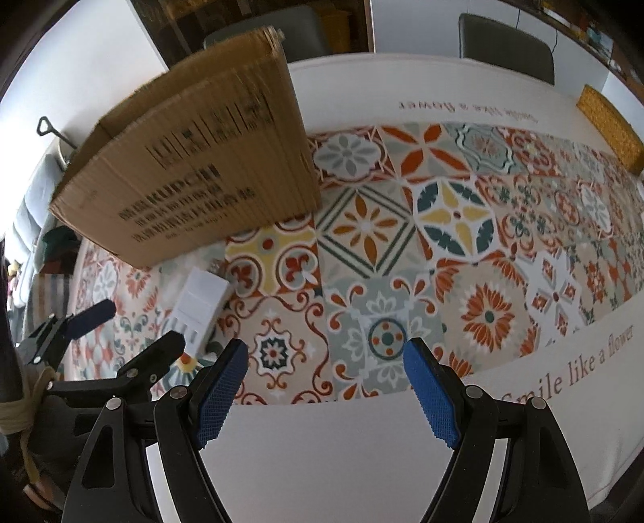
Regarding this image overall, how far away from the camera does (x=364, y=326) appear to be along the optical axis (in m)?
0.19

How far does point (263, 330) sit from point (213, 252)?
0.10 meters

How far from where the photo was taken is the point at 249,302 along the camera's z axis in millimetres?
209

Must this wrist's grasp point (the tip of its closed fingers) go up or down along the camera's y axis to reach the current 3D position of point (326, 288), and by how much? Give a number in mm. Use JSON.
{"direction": "up", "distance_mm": 27}

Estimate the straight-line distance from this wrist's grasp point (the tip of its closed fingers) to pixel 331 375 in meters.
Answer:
0.06

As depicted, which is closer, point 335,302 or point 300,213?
point 335,302

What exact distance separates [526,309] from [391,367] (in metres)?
0.14

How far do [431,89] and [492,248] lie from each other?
0.29m

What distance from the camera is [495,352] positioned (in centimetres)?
16.3

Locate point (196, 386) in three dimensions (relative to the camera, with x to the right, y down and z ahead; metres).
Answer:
(-0.048, 0.041, 0.076)

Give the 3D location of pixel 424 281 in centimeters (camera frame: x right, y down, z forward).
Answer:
(8.1, 0.3, 19.3)

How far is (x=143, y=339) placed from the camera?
0.21 m

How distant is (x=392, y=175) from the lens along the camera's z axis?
234 millimetres

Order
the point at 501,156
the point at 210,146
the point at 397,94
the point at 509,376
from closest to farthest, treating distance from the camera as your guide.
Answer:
the point at 210,146
the point at 509,376
the point at 501,156
the point at 397,94

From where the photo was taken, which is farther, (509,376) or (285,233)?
(285,233)

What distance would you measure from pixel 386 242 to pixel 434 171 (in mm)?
106

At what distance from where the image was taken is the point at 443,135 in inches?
9.75

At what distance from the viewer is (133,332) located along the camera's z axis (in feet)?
0.72

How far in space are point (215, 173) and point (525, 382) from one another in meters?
0.30

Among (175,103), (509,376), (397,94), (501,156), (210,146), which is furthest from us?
(397,94)

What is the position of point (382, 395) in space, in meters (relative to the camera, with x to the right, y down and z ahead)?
(0.043, 0.089, 0.169)

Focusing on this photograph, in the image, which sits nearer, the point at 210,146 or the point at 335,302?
the point at 210,146

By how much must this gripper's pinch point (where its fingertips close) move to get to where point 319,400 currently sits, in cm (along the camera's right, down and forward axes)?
(-0.6, 5.8, 4.5)

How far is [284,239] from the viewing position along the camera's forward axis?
0.23 meters

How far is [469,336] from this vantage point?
0.564 ft

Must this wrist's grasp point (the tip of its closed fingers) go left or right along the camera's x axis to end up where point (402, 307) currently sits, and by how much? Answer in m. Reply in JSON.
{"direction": "right", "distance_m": 0.059}

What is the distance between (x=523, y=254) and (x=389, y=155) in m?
0.17
